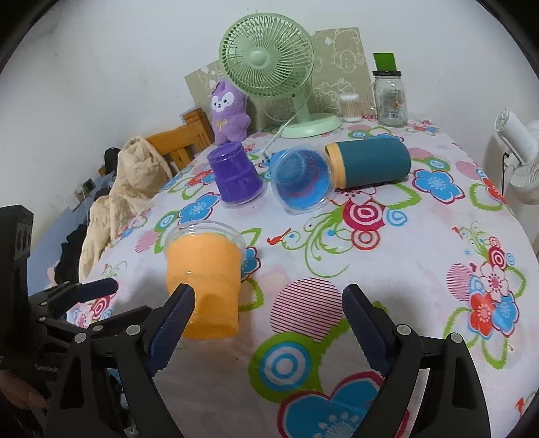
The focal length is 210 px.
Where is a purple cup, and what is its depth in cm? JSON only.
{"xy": [238, 181], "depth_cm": 27.8}
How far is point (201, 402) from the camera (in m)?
0.113
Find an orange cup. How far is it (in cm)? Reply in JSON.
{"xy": [204, 253], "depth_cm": 15.0}
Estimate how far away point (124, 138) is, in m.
0.812
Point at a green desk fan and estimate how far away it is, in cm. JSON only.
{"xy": [266, 54], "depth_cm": 30.0}
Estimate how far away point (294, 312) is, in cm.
15.6
